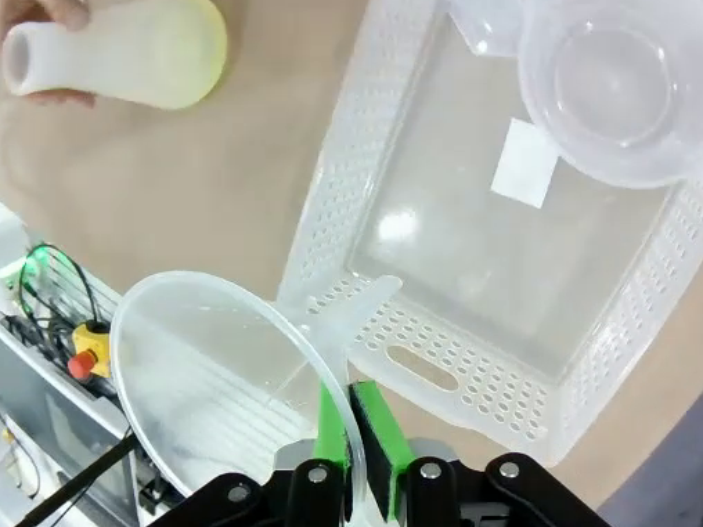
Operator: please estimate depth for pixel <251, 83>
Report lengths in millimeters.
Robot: 383 millimeters, roughly.
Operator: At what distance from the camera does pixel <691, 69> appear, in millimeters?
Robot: I'd estimate 245 millimeters.
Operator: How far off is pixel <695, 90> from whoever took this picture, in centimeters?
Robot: 25 centimeters from the camera.
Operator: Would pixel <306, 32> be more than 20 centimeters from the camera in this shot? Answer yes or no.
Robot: Yes
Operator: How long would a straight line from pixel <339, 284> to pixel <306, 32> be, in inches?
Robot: I'd say 8 inches.
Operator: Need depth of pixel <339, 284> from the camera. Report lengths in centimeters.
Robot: Roughly 40 centimeters.
